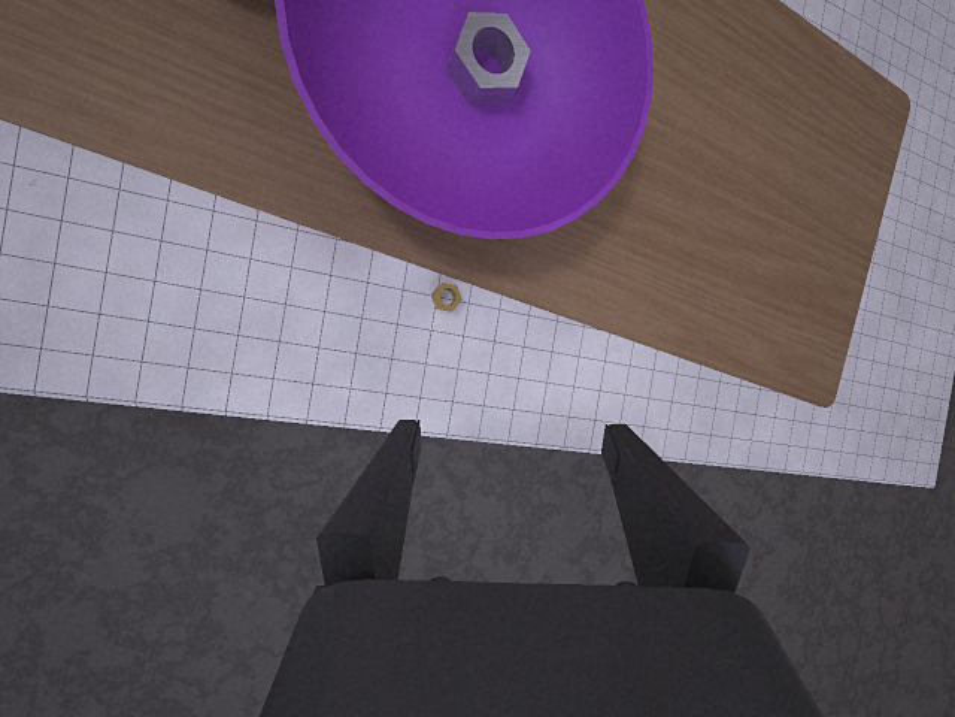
Work out how the tool tip must move in its own frame to touch the nut at x=500, y=47. Answer in a sentence. The nut at x=500, y=47 is 0.3 centimetres left, 13.0 centimetres up and 13.2 centimetres forward.
Is the nut at x=452, y=290 less than 24 centimetres from the gripper's fingertips? (yes/no) yes
Looking at the image, is the bowl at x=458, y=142 situated on the gripper's left or right? Tell me briefly. The bowl? left.
wrist view, how much up or down to line the jaws with the bowl? Answer in a sentence. It's 8.9 centimetres up.
The spot at pixel x=291, y=365, left or right of the fingertips, and how much? Tell me briefly. Best guess: 9.8 centimetres left.
Tell me the distance from the viewpoint to the bowl. Answer in a sentence. The camera is 22.1 centimetres from the bowl.
Please give the horizontal and the vertical move that line up the jaws with the spot at pixel x=463, y=275. Answer in a sentence. Go 2.0 centimetres left and 2.8 centimetres up.
image from the wrist: is it up or down to get on the spot at pixel x=696, y=224
Answer in a sentence. That's a move up.
